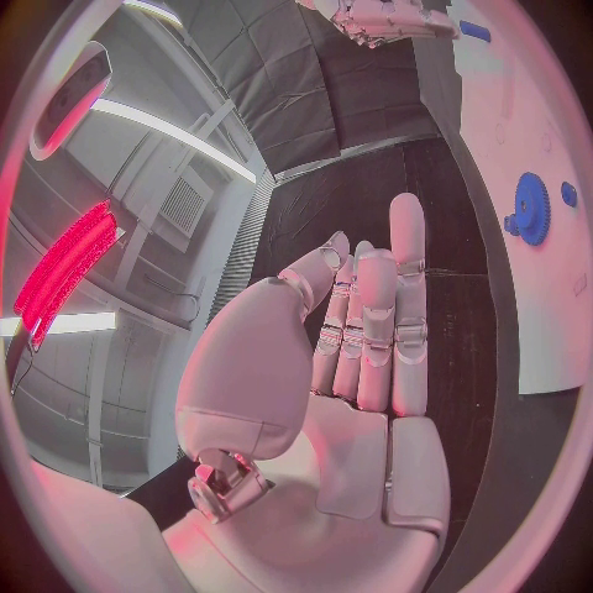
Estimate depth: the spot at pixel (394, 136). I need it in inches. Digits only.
35
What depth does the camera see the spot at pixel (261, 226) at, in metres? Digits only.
1.36
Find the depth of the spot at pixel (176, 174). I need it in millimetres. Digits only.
1274
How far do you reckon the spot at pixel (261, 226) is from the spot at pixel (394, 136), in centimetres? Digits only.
120
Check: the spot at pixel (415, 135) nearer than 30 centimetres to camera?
Nope
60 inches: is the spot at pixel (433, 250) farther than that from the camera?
Nope
